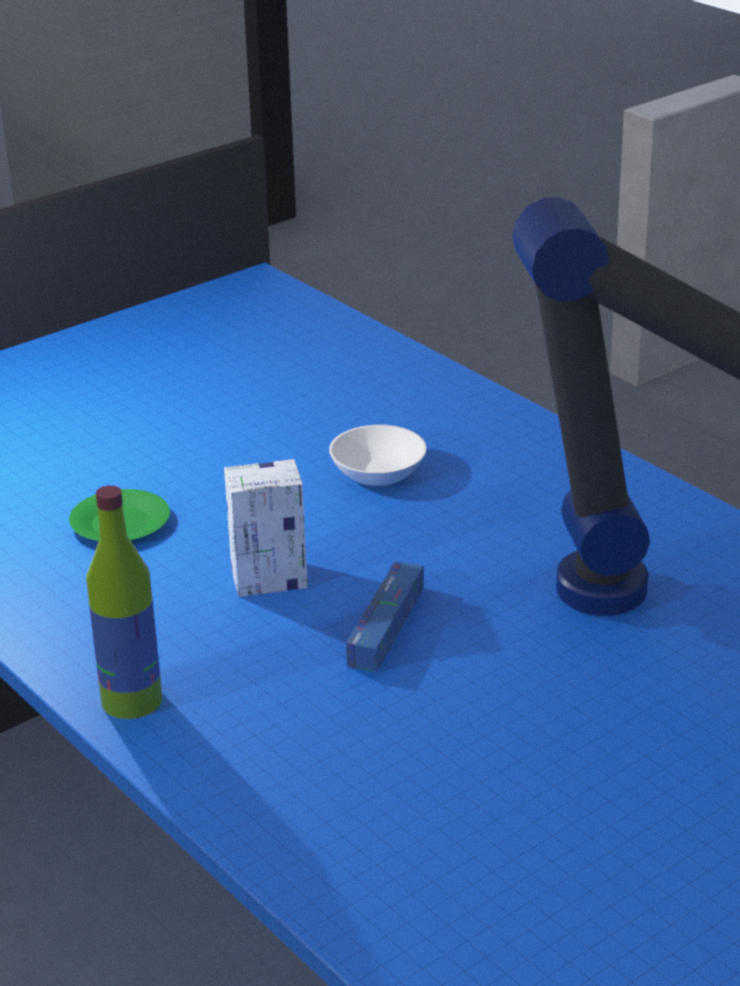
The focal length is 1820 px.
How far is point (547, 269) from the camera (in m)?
2.117
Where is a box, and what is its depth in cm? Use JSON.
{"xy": [266, 527], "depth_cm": 239.0}
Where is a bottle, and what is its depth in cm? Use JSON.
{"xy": [122, 616], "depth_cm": 214.0}
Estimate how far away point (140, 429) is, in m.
2.841
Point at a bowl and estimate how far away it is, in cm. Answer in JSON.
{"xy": [378, 454], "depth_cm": 274.0}
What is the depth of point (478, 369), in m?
4.666
